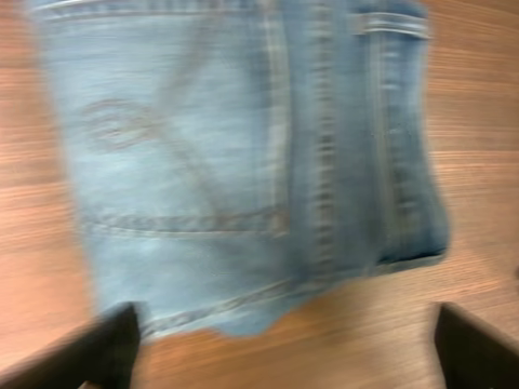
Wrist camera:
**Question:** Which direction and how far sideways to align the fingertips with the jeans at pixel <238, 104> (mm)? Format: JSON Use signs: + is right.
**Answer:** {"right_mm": -36}

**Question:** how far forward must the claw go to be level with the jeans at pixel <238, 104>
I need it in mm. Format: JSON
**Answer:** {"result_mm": 176}

